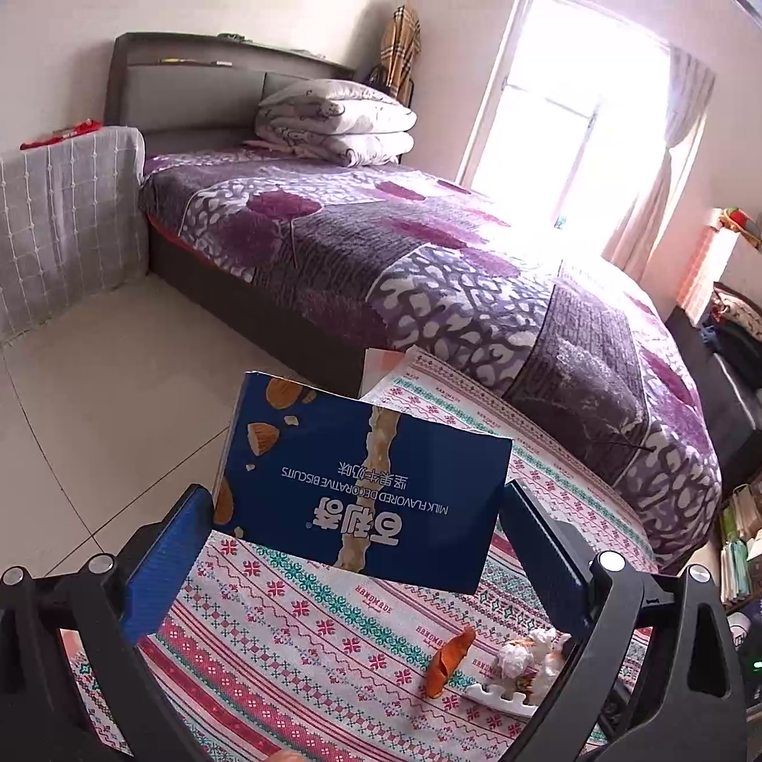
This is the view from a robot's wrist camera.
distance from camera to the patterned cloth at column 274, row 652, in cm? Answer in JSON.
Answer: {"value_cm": 23.8}
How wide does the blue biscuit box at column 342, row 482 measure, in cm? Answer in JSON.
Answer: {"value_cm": 5.2}
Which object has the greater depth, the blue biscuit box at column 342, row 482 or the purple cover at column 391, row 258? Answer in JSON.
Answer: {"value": "purple cover"}
